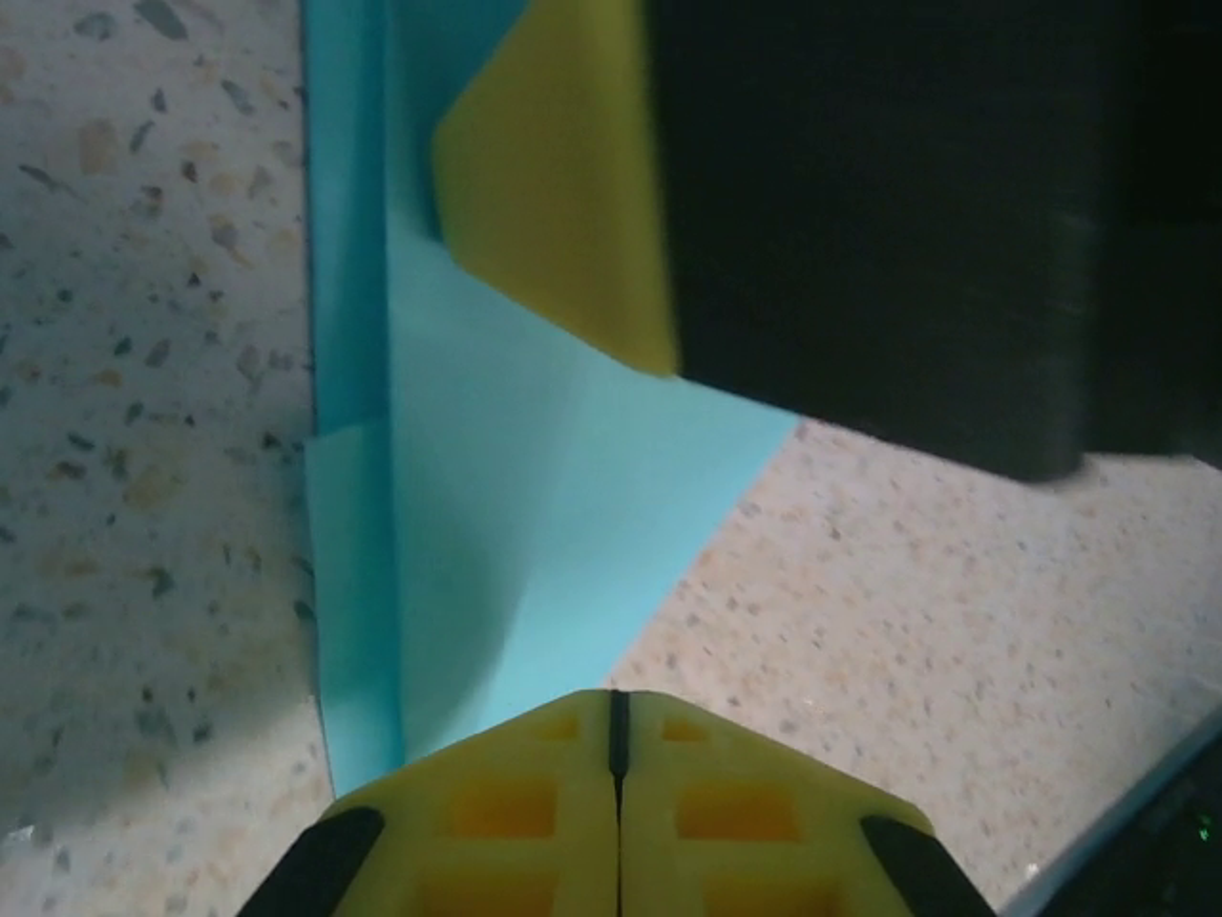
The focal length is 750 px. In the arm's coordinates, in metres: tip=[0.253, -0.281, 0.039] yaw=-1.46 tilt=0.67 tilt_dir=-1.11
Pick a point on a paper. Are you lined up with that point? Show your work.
Paper: pixel (558, 486)
Spot straight below the gripper: (510, 638)
Gap right in the image ≈ 0.009 m
Gap up in the image ≈ 0.023 m
Image right, in the arm's axes = (cos(yaw), sin(yaw)) = (cos(-1.46), sin(-1.46)) = (0.111, -0.994)
Image up, in the arm's axes = (-sin(yaw), cos(yaw)) = (0.994, 0.111)
Move = gap right · image right + gap up · image up = 0.009 · (0.111, -0.994) + 0.023 · (0.994, 0.111) = (0.024, -0.006) m
Goal = tip + move = (0.253, -0.281) + (0.024, -0.006) = (0.277, -0.287) m
Distance to move = √(0.024² + (-0.006)²) = 0.025 m
Lined up (within 0.02 m)? 0.025 ≥ 0.02, so no
